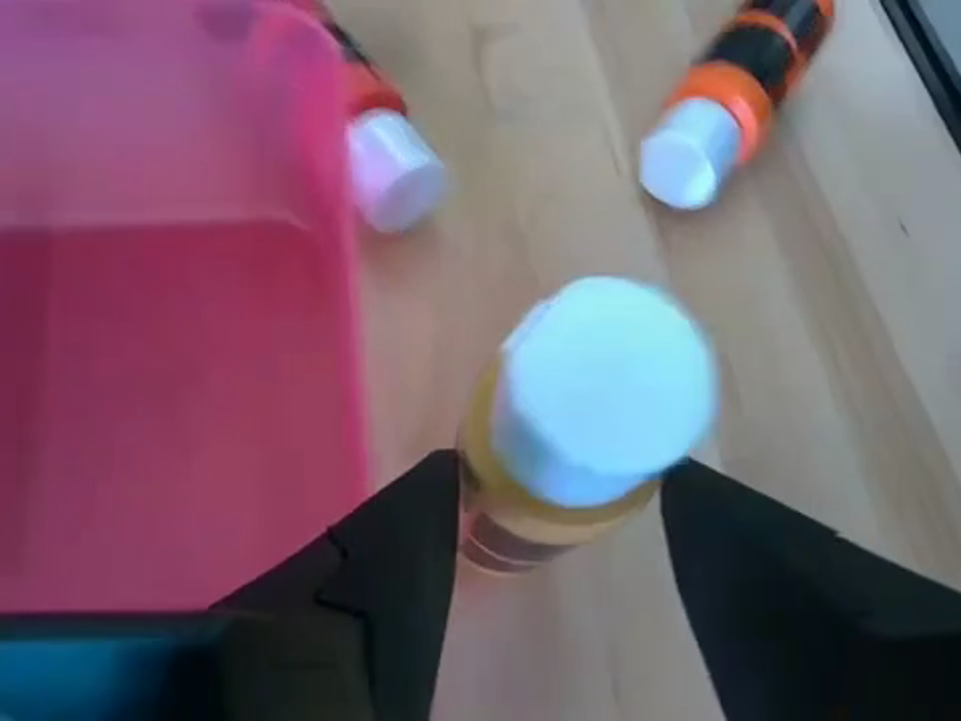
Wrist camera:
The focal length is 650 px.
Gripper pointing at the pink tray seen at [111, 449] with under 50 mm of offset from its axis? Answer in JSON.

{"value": false}

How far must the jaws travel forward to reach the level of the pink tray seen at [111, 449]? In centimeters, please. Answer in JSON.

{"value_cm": 4.6}

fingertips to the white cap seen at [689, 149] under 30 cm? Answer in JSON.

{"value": true}

